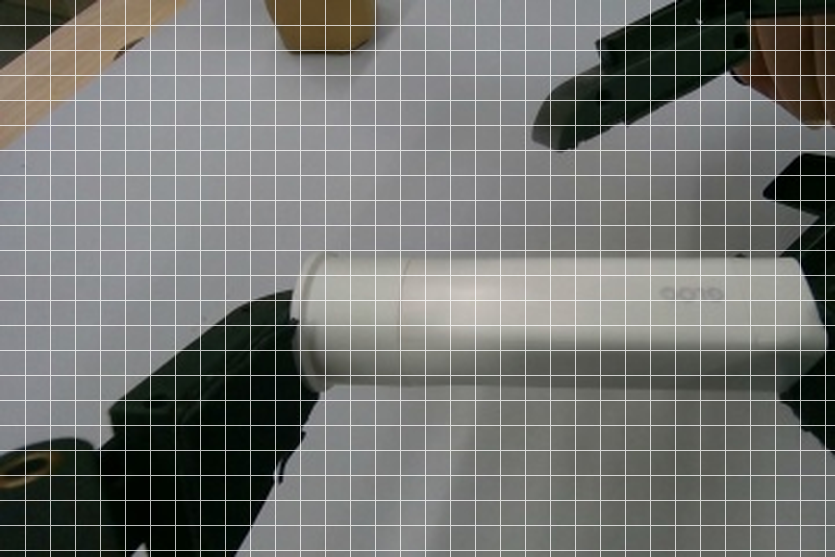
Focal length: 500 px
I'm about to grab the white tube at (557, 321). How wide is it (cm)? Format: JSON {"result_cm": 2.0}
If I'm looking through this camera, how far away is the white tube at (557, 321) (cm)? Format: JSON {"result_cm": 7.6}
